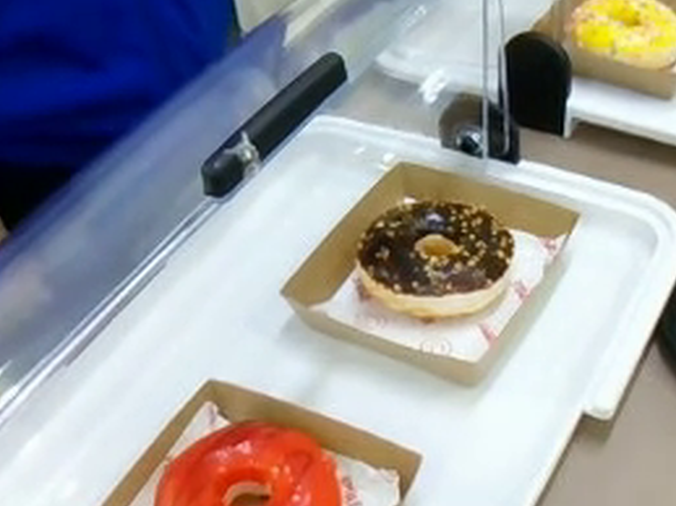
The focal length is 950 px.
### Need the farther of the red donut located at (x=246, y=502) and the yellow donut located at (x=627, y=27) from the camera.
The yellow donut

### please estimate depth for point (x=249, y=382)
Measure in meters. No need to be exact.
0.54 m

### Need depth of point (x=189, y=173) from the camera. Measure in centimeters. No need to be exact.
38 cm

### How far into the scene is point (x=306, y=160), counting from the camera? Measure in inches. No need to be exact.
27 in

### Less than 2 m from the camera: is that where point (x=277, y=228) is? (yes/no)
Yes

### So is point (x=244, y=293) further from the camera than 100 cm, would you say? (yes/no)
No

